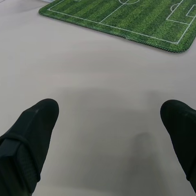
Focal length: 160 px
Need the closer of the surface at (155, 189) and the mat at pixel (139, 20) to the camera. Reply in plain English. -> The surface at (155, 189) is the nearer one.
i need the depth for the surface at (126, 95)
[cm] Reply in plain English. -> That's 14.2 cm.
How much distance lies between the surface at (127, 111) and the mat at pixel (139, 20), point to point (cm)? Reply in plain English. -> I get 16.2 cm.
